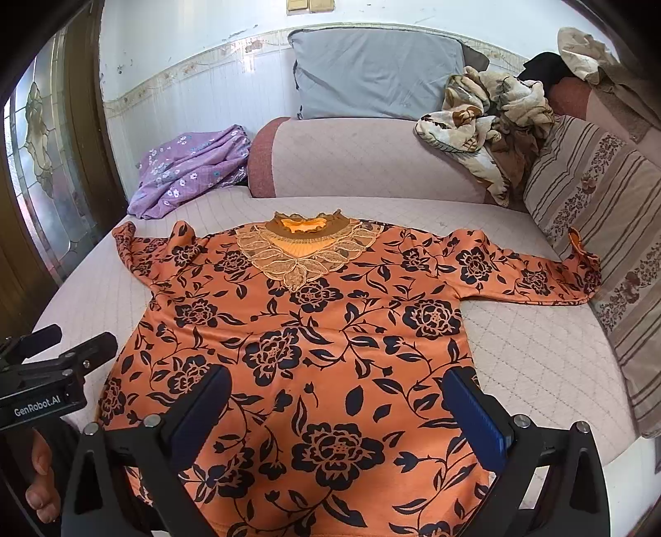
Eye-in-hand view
depth of the spot at pixel (x=284, y=100) (mm):
717
depth of the spot at pixel (x=152, y=207) (mm):
603
depth of the spot at pixel (x=482, y=451) (mm):
63
depth of the spot at pixel (x=302, y=165) (mm):
626
depth of the spot at pixel (x=145, y=292) (mm):
370
